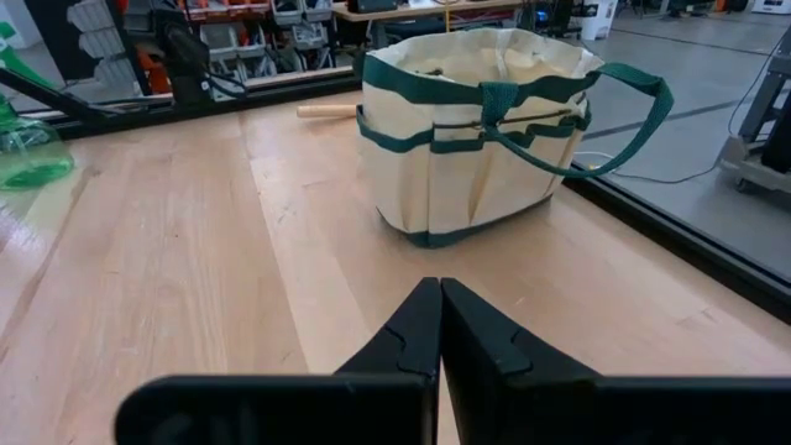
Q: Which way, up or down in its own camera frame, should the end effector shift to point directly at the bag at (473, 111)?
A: up
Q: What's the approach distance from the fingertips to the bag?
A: 172 millimeters
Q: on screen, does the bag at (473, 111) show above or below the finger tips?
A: above
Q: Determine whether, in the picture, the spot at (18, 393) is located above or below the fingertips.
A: below
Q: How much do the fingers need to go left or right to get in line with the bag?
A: right by 39 millimeters
